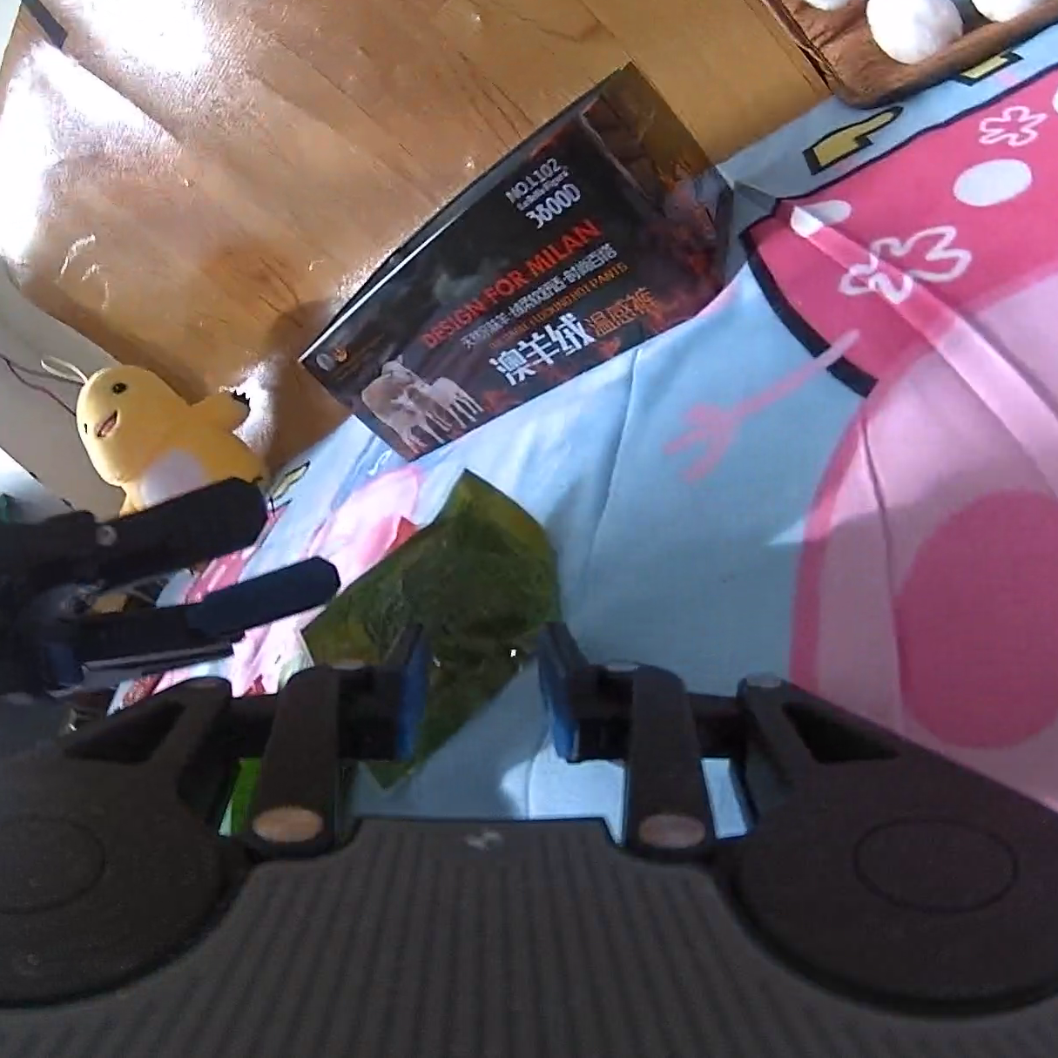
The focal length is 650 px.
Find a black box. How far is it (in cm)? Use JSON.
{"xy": [590, 242], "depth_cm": 21.2}
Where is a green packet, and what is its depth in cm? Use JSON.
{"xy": [479, 580], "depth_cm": 16.6}
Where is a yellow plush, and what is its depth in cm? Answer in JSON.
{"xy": [155, 447], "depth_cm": 55.8}
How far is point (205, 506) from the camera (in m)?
0.140
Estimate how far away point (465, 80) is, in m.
0.381
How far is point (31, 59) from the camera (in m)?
0.402
